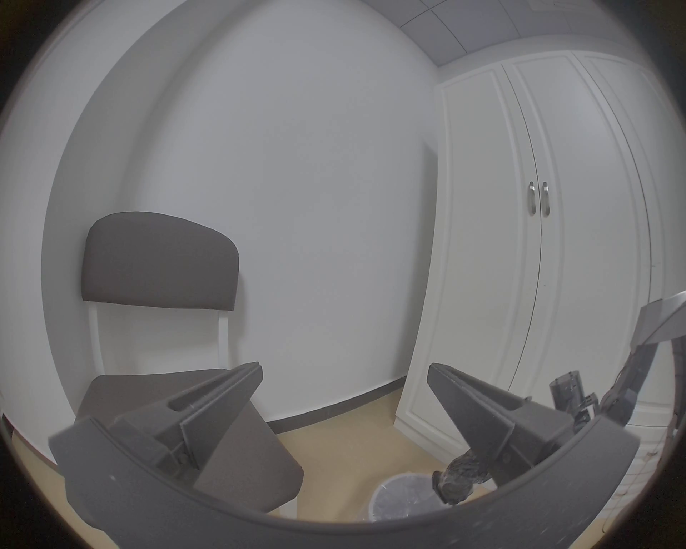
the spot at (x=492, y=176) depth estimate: 50 cm
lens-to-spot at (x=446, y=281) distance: 65 cm
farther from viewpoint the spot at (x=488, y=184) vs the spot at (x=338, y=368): the spot at (x=338, y=368)
